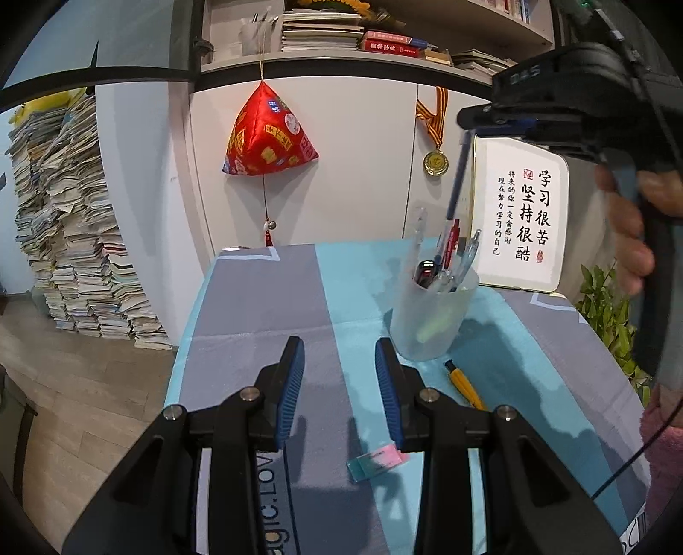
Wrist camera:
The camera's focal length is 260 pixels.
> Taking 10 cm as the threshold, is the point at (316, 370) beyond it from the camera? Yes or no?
Yes
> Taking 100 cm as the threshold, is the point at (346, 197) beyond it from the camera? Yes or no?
No
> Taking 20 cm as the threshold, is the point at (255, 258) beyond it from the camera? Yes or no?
Yes
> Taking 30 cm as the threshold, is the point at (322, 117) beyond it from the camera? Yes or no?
Yes
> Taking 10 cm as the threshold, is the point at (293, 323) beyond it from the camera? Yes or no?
Yes
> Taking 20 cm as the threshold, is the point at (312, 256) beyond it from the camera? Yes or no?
Yes
